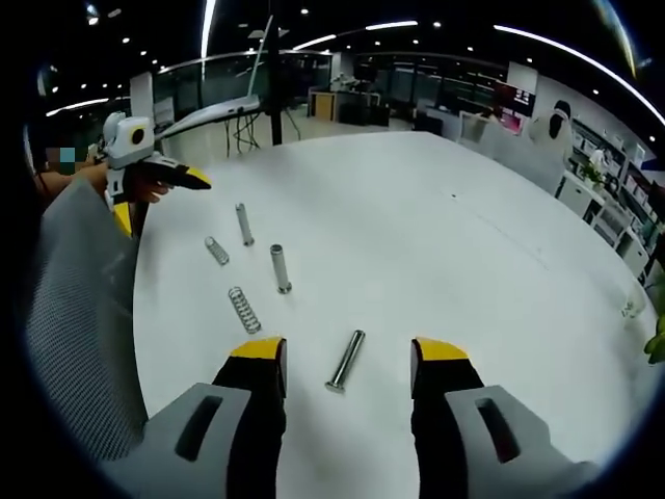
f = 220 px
Q: The spot at pixel (371,204) further away than the spot at pixel (189,337)? Write 1 for yes and 0 for no.
A: 1
Q: Which object lies further away from the lens, the spot at pixel (174,286) or the spot at pixel (281,189)?
A: spot at pixel (281,189)
Q: Measure how far the spot at pixel (249,288) and the spot at pixel (224,218) are from each other. Use millimeters. Roughly is fine. Number only.
A: 162
Q: the spot at pixel (224,218) further from lens than the spot at pixel (188,86)
Write 1 for yes and 0 for no.
A: 0
